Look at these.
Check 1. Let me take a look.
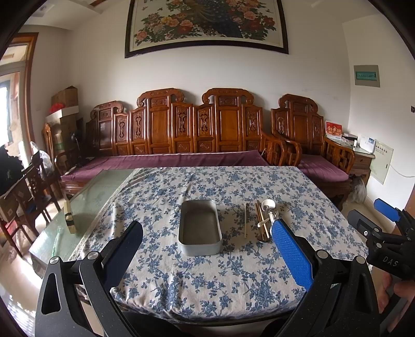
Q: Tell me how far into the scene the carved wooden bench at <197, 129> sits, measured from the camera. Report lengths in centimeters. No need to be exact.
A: Roughly 153 cm.
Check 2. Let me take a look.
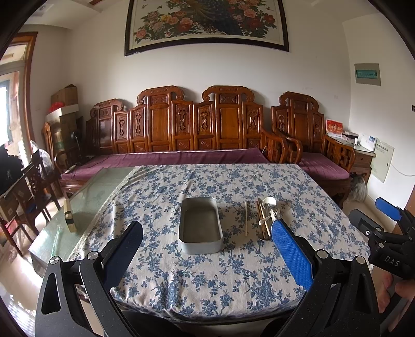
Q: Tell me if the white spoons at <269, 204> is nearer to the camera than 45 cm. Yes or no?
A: No.
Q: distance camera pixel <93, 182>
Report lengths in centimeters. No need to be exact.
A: Roughly 78 cm.
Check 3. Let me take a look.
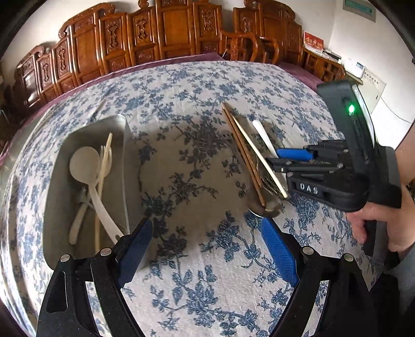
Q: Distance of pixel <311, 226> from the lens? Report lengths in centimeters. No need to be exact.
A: Roughly 17 cm.
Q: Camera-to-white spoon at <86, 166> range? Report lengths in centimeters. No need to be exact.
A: Roughly 18 cm.
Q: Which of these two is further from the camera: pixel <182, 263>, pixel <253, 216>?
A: Pixel <253, 216>.
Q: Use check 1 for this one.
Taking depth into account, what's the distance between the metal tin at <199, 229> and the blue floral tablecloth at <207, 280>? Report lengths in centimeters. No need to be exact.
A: Roughly 19 cm.
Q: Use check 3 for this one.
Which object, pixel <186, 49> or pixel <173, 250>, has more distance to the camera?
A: Pixel <186, 49>.
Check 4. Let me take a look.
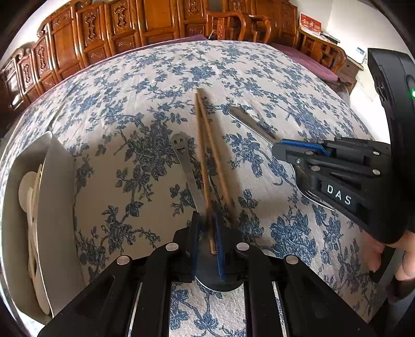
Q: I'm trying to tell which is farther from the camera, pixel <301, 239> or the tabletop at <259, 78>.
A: The tabletop at <259, 78>.
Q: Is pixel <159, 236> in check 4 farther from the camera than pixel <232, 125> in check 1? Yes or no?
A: No.
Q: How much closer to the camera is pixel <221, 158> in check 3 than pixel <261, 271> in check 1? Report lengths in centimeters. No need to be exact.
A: 13 cm.
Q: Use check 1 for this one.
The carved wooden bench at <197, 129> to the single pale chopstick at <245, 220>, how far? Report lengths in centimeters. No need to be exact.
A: Roughly 119 cm.
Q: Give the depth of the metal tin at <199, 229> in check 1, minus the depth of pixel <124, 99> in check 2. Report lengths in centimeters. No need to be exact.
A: -96 cm.
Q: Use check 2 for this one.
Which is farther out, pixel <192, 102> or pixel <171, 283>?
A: Pixel <192, 102>.
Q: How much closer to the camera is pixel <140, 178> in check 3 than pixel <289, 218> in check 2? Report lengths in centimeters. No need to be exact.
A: 32 cm.
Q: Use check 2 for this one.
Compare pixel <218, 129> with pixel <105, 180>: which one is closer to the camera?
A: Pixel <105, 180>.
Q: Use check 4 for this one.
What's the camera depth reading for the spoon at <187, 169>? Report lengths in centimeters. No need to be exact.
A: Roughly 15 cm.
